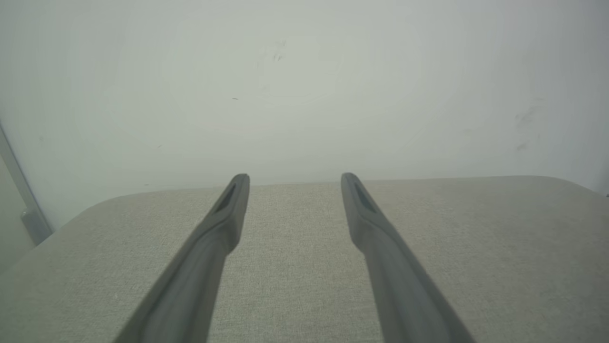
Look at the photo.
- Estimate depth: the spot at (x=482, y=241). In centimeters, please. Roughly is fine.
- About 31 centimeters.
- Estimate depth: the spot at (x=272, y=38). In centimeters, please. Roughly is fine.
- About 53 centimeters.
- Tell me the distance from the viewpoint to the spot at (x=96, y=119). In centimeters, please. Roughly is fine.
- About 56 centimeters.
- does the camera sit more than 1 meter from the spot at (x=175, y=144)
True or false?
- False.
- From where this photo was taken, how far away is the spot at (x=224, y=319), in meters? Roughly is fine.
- About 0.22 meters.
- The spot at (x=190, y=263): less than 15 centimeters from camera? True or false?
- True.
